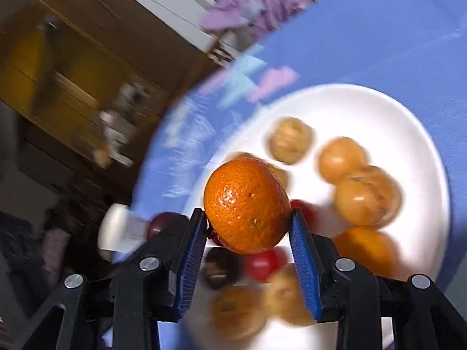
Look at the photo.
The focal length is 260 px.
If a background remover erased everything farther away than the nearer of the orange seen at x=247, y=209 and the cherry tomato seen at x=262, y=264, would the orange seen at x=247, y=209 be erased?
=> no
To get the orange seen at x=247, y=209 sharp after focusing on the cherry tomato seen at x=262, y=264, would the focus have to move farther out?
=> no
